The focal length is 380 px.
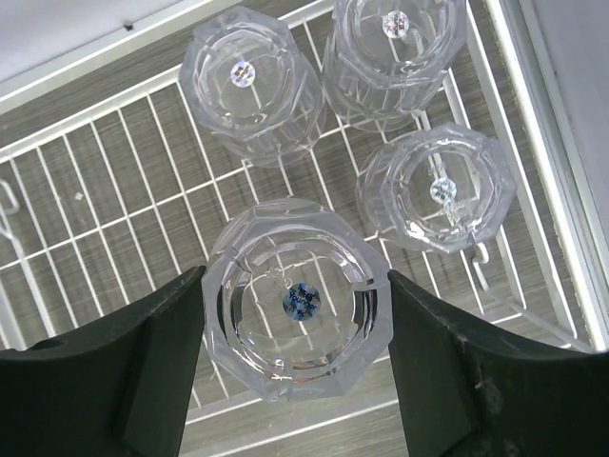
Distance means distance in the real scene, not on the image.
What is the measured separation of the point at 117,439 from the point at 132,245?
297mm

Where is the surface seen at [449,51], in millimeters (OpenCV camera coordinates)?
(73, -88, 181)

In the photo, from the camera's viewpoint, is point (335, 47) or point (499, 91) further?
point (499, 91)

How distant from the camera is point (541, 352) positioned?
0.066m

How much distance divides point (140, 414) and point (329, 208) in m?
0.257

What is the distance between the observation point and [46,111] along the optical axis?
1.132 feet

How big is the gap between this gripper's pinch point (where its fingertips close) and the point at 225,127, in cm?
9.6

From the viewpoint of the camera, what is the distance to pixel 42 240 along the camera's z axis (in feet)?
1.169

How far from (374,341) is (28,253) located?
14.53 inches

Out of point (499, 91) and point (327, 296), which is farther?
point (499, 91)

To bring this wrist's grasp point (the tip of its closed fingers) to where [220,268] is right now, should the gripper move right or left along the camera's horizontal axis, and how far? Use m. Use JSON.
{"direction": "left", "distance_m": 0.026}

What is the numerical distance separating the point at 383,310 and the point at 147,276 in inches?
10.91

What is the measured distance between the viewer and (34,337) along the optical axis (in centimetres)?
36.7

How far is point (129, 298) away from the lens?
0.353 m

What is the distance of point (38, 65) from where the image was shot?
0.358 metres

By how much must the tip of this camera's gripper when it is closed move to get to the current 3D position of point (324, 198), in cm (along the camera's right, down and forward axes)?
(2.4, -4.8, 17.7)

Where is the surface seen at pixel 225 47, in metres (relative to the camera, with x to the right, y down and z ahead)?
(-0.038, -0.097, 0.194)

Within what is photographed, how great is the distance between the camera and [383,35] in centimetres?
18.3

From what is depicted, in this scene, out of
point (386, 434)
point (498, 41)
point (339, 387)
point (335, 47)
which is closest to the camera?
point (339, 387)

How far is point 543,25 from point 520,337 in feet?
1.251

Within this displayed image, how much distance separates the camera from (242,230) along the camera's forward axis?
137 millimetres

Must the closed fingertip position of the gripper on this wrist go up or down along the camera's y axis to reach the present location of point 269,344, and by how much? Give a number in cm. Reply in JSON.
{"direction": "down", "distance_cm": 2.3}

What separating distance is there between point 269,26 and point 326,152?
143 millimetres

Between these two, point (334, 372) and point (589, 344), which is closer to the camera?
point (334, 372)

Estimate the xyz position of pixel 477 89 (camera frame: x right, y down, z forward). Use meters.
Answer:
(0.147, -0.119, 0.307)

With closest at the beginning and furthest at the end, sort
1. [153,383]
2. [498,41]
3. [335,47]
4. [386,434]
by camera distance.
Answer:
[153,383] → [335,47] → [498,41] → [386,434]

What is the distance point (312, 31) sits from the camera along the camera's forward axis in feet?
1.029
